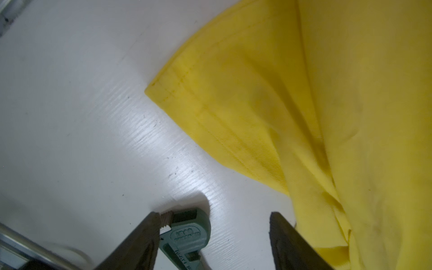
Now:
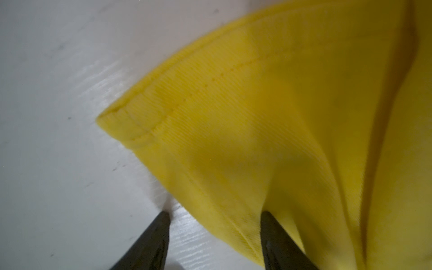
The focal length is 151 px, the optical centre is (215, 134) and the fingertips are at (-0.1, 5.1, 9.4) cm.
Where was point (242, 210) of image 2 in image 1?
[235, 140]
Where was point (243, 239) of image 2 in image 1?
[241, 163]
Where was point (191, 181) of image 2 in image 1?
[199, 123]
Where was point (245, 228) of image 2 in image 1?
[240, 154]
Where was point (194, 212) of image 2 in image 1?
[205, 147]
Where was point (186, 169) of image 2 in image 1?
[194, 115]
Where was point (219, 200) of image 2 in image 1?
[219, 135]
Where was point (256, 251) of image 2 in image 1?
[252, 170]
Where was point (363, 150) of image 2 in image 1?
[305, 83]
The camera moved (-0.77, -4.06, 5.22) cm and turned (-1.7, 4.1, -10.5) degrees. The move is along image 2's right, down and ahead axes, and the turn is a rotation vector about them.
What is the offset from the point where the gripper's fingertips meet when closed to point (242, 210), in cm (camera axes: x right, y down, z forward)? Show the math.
Match in image 1: (235, 140)
Lens distortion: small
With the camera's turn undone = (235, 140) rotated by (1.7, -4.1, 10.5) degrees = (223, 138)
Shift in y = 138 − 210 = -72 px
Pixels from centre = 138 − 134 = 4 px
Depth = (focal length × move down − pixels from centre × move ahead) ÷ shift = (151 × (-4.06) − 4 × 5.22) ÷ (-72) = (-613.06 − 20.88) ÷ (-72) = -633.94 ÷ (-72) = 8.8 cm
Right of the camera ≈ 1.5 cm
Down from the camera ≈ 4.1 cm
From the fingertips = (right, down, depth) − fingertips = (1.5, 4.1, 8.8) − (-0.1, 5.1, 9.4) = (1.6, -1.0, -0.6) cm
Between the fingers? maybe
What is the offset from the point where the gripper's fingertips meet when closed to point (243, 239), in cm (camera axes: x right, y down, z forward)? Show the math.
Match in image 1: (241, 163)
Lens distortion: small
With the camera's turn undone = (241, 163) rotated by (1.7, -4.1, 10.5) degrees = (225, 161)
Shift in y = 161 − 239 = -78 px
Pixels from centre = 161 − 134 = 27 px
Depth = (focal length × move down − pixels from centre × move ahead) ÷ shift = (151 × (-4.06) − 27 × 5.22) ÷ (-78) = (-613.06 − 140.94) ÷ (-78) = -754 ÷ (-78) = 9.7 cm
Right of the camera ≈ 1.8 cm
Down from the camera ≈ 6.3 cm
From the fingertips = (right, down, depth) − fingertips = (1.8, 6.3, 9.7) − (-0.1, 5.1, 9.4) = (1.9, 1.2, 0.3) cm
Between the fingers? maybe
